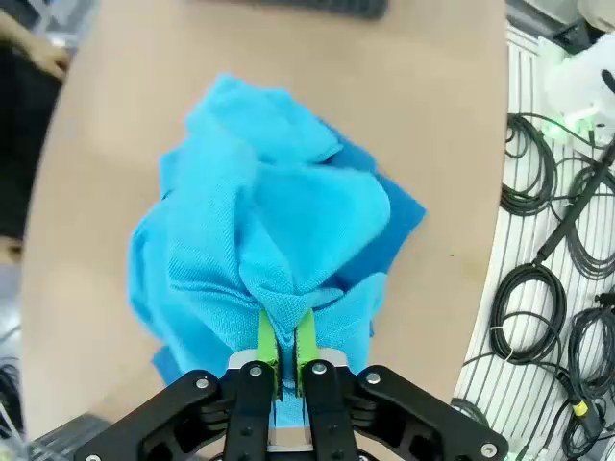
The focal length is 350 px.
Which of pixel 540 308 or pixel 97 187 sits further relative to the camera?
pixel 540 308

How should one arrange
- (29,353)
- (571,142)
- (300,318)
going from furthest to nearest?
(571,142) > (29,353) > (300,318)

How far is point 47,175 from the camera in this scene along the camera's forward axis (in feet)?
1.20

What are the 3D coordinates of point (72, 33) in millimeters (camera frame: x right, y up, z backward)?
(-1068, 903, -1135)

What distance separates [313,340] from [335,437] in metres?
0.05

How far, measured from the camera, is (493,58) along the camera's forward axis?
1.281 feet

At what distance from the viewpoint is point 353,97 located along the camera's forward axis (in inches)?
14.96

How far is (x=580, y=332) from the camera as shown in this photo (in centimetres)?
49.8

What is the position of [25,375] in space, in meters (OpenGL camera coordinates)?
(-0.418, -0.212, -0.360)

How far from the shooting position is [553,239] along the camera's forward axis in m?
0.49

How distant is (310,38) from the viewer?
379 mm

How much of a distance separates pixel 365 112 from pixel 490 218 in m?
0.20

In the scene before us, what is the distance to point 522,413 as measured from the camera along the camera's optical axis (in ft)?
1.69

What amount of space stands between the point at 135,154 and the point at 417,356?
406 mm

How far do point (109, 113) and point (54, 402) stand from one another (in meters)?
0.41

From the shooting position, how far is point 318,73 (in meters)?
0.38

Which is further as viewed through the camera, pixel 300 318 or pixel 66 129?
pixel 66 129

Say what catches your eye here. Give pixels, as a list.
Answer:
- blue shirt [395,215]
- turquoise shirt [280,221]
